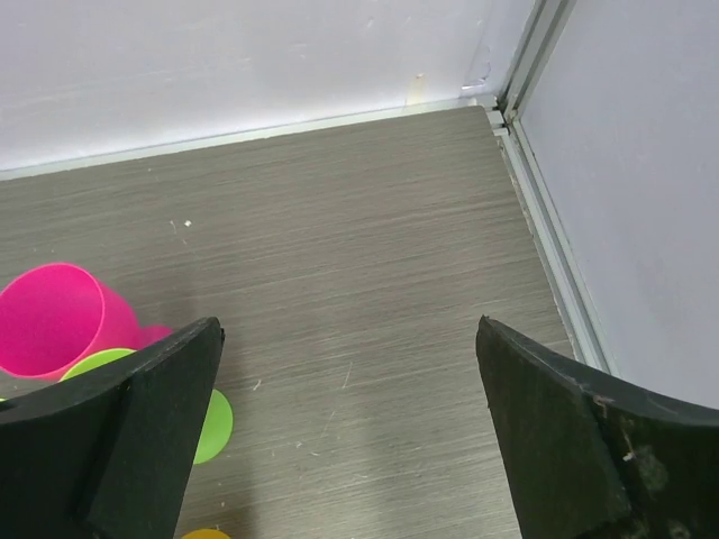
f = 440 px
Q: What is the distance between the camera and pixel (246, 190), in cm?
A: 53.5 centimeters.
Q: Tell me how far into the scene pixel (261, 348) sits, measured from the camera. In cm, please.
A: 46.3 centimeters.
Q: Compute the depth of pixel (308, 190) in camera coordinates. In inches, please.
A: 21.0 inches.
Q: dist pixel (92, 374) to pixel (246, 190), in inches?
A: 18.2 inches.
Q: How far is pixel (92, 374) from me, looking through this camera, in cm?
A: 9.5 centimeters.
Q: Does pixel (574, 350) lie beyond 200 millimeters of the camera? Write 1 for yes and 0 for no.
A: 1
